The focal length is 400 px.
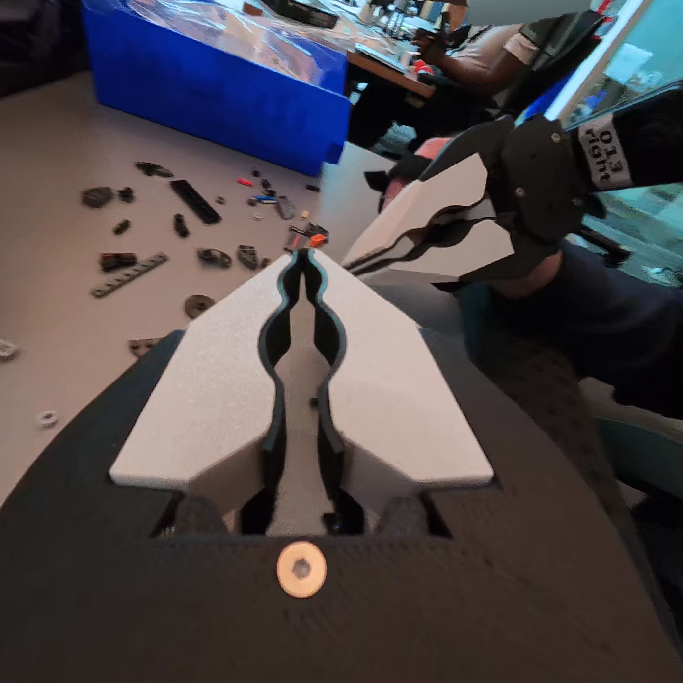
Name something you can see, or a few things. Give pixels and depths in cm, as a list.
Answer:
- long black holed plate [195, 201]: 34.2 cm
- seated person [491, 48]: 158.6 cm
- blue bin [215, 79]: 37.2 cm
- grey holed beam [129, 275]: 26.5 cm
- pale table [1, 155]: 28.9 cm

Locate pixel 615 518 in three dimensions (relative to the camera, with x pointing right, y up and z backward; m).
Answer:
(0.170, -0.107, -0.284)

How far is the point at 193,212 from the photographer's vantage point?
341mm

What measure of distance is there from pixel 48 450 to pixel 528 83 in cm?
196.2

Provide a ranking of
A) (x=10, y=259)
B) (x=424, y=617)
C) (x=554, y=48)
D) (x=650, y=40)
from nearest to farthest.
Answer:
1. (x=424, y=617)
2. (x=10, y=259)
3. (x=554, y=48)
4. (x=650, y=40)

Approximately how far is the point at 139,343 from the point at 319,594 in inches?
8.85

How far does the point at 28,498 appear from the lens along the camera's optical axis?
0.196 ft

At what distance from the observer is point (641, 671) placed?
53 millimetres

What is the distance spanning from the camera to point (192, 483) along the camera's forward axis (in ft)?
0.210

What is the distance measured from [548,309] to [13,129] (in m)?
0.516

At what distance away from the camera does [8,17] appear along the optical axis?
0.305m

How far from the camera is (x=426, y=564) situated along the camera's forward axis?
0.055 m

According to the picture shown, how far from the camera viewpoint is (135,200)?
0.320 meters

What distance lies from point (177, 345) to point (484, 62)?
2.046m

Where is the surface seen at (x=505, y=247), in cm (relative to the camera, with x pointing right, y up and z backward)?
(9.4, 5.8, -23.6)

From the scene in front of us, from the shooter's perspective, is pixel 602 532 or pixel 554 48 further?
pixel 554 48

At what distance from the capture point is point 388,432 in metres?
0.074
